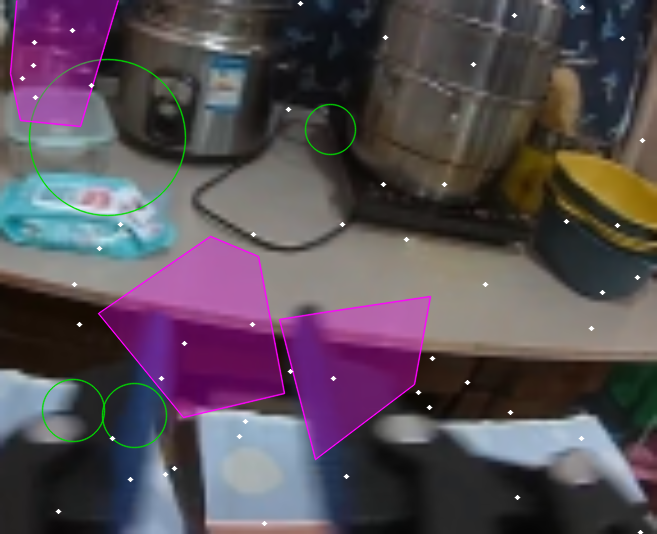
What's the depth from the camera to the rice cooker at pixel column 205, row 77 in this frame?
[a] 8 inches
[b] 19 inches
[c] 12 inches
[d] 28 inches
[d]

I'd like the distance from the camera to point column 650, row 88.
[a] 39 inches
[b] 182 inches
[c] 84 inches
[a]

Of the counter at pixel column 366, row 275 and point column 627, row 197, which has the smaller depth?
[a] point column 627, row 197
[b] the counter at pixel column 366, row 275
[b]

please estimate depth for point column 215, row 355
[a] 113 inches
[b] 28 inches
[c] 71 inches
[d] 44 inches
[b]

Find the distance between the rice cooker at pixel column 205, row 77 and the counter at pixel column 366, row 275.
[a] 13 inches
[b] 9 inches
[a]

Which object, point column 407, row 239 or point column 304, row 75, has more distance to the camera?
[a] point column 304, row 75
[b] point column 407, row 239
[a]

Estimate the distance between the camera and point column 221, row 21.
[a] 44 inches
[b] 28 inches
[b]

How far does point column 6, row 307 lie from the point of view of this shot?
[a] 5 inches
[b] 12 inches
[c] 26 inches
[c]

